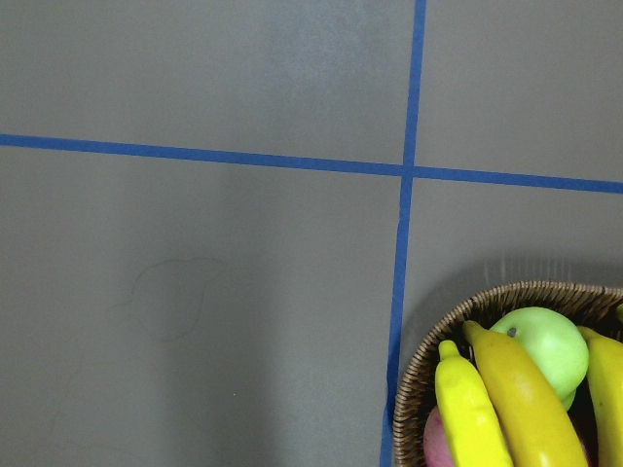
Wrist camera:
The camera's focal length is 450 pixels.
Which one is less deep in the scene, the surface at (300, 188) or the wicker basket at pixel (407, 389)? The wicker basket at pixel (407, 389).
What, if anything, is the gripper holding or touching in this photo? No gripper is visible in the photo, and nothing is seen being held.
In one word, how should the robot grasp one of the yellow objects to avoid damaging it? Gently
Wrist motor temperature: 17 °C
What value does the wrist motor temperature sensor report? 17 °C
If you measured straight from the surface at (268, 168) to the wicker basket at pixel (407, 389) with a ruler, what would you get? 213 millimeters.
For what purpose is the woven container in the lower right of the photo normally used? It is normally used for holding or carrying items.
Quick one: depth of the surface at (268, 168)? 395 millimeters.
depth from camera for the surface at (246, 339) 387 millimeters.
